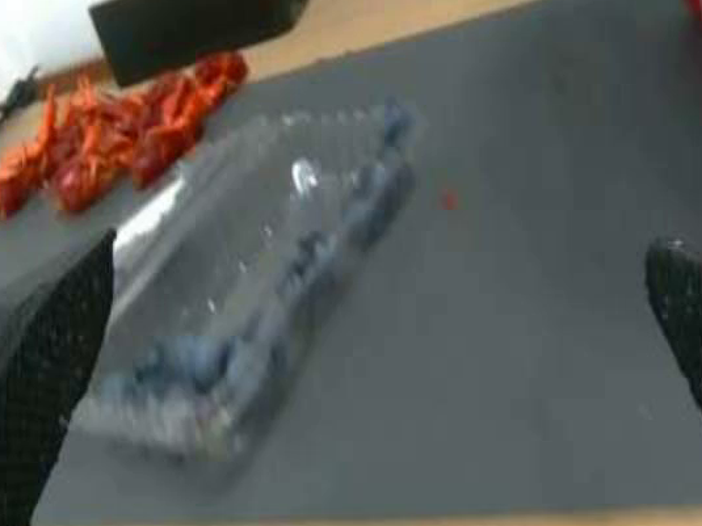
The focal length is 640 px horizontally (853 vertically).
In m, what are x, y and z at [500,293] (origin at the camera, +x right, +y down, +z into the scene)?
(0.063, 0.009, 0.271)

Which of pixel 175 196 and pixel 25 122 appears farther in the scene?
pixel 25 122

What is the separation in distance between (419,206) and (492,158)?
4.9cm

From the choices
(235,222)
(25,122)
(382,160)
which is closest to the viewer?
(382,160)

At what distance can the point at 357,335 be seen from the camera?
0.914 ft

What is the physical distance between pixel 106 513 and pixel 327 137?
0.671 feet

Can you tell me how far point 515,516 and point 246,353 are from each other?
0.111 metres

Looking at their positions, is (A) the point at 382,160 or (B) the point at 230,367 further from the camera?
(A) the point at 382,160

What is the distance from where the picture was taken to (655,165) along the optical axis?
0.989ft

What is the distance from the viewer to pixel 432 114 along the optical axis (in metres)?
0.416

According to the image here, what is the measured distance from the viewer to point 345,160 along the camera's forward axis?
38.6cm

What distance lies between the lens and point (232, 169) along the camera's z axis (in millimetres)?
373

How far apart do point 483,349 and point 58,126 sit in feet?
1.510

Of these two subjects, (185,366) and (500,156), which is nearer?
(185,366)

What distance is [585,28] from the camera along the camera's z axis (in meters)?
0.443

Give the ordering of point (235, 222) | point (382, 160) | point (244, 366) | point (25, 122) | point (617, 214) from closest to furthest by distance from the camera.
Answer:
1. point (244, 366)
2. point (617, 214)
3. point (382, 160)
4. point (235, 222)
5. point (25, 122)

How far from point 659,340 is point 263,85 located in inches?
16.55

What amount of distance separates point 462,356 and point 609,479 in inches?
2.69

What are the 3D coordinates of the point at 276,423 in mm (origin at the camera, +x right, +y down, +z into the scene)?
(-30, 48, 255)

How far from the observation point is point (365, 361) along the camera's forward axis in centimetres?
26.6

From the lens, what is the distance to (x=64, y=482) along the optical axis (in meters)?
0.267

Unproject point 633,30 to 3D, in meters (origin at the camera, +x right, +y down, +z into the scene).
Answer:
(0.184, -0.114, 0.416)

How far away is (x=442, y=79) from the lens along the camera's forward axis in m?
0.456
